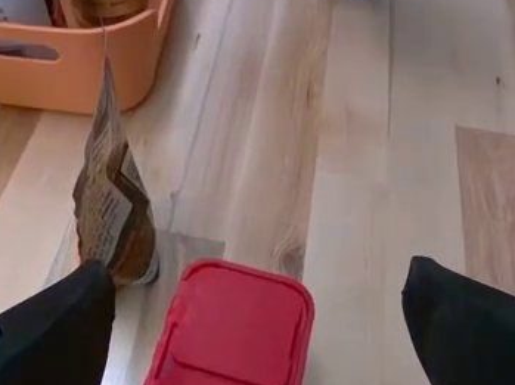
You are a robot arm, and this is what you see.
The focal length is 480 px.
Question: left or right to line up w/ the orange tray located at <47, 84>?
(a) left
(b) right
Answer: (a) left

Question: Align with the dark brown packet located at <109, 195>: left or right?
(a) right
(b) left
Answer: (b) left

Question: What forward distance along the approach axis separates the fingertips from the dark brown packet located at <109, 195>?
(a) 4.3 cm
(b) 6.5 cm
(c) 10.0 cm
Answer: (c) 10.0 cm

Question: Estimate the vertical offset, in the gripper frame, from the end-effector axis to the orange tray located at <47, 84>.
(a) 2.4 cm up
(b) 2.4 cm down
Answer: (a) 2.4 cm up

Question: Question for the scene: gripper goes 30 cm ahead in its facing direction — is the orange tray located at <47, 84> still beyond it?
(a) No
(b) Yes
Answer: (a) No

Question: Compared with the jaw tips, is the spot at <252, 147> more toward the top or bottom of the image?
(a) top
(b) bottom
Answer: (a) top

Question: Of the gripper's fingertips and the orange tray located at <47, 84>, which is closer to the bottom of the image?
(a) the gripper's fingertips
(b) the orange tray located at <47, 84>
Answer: (a) the gripper's fingertips

